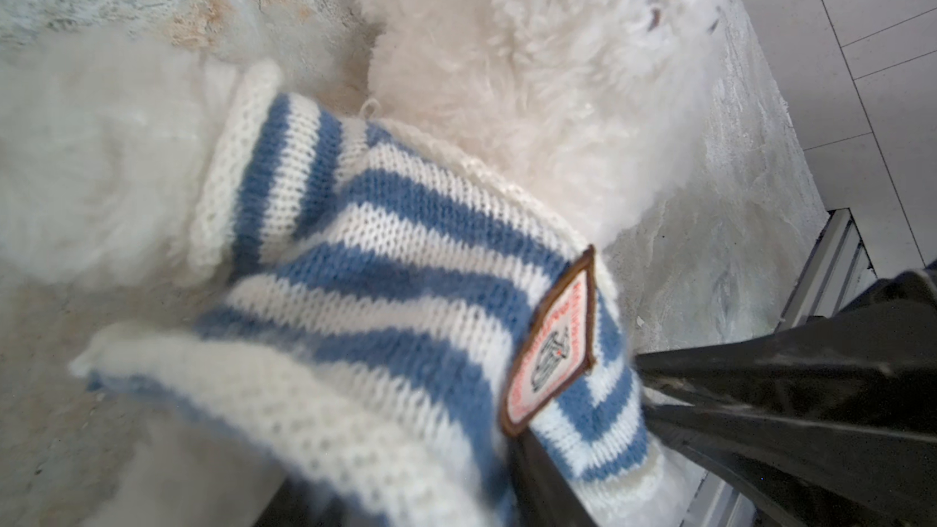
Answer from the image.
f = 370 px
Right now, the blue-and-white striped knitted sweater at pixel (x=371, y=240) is 0.050 m from the gripper tips.
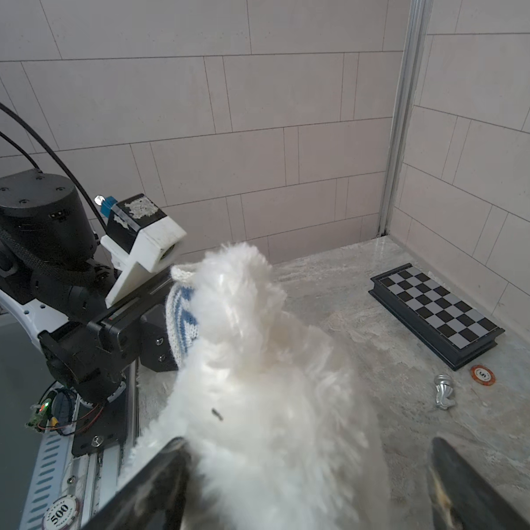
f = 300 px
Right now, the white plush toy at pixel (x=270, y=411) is 0.016 m from the gripper tips.
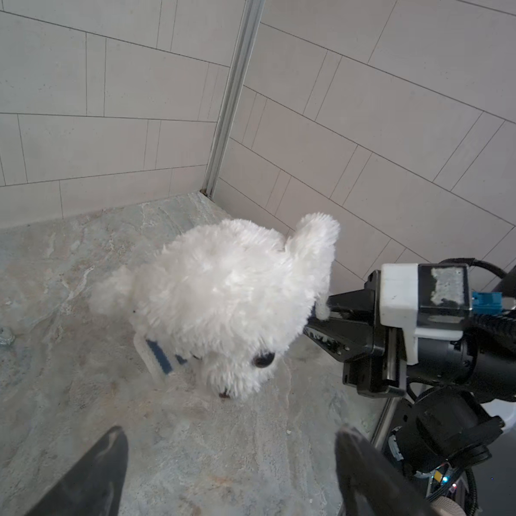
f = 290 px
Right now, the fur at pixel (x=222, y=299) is 0.096 m from the gripper tips.
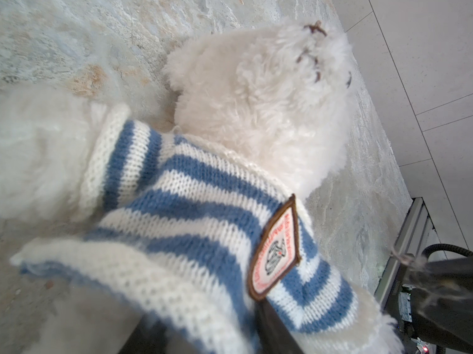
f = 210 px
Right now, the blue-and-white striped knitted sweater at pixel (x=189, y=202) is 0.047 m from the gripper tips.
